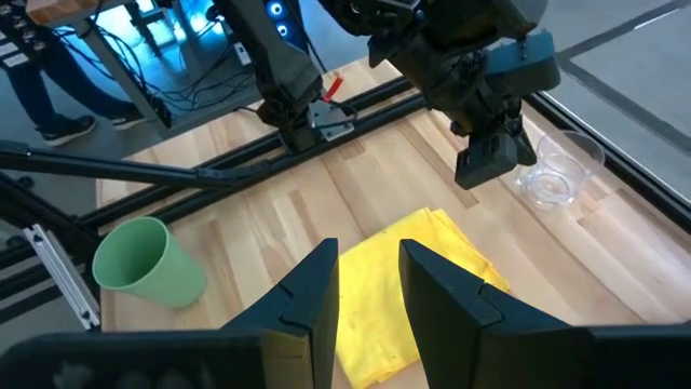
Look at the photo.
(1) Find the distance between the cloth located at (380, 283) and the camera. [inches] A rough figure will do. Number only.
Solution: 17
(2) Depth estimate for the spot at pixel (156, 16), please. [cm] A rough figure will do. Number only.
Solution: 235
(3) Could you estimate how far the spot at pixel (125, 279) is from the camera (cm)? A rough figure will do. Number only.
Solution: 42
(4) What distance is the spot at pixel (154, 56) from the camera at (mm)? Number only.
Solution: 2150
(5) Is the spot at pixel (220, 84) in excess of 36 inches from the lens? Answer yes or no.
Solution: yes
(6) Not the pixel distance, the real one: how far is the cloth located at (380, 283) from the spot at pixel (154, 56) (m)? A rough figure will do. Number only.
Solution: 2.30
